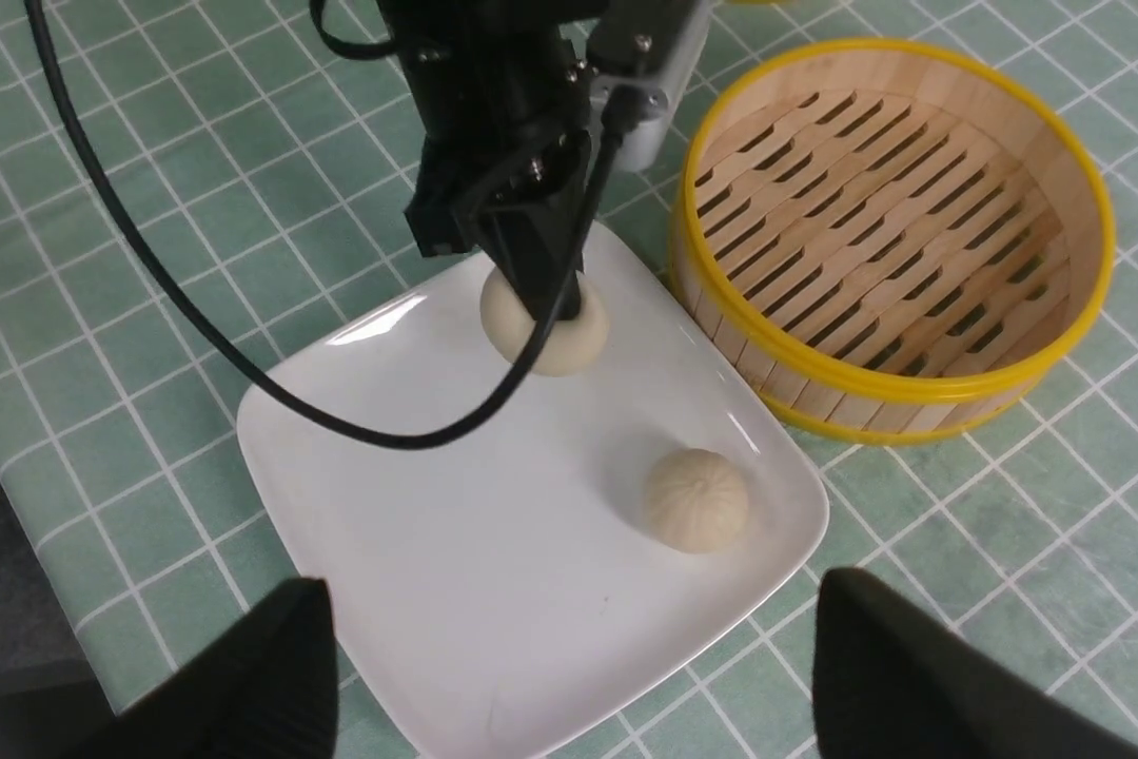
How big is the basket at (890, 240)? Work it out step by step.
Real span ≈ 22.9 cm
Edge pixels: (744, 76), (1029, 388)
Span in the image = √((1029 − 744)² + (388 − 76)²) = 423 px
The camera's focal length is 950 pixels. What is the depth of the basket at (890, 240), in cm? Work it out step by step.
Depth = focal length × real span ÷ span in the image = 950 × 22.9 ÷ 423 = 51.4 cm
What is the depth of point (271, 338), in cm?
54.2
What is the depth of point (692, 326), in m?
0.527
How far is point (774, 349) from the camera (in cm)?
47.7
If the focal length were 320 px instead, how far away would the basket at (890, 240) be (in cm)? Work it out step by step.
Depth = focal length × real span ÷ span in the image = 320 × 22.9 ÷ 423 = 17.3 cm
